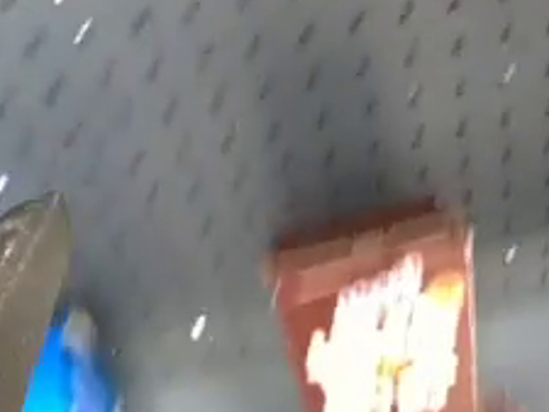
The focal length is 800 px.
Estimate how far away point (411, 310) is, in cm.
43.6
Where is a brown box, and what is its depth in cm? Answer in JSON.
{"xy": [374, 274], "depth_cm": 41.9}
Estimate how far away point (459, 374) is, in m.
0.456
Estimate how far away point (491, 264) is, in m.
0.504
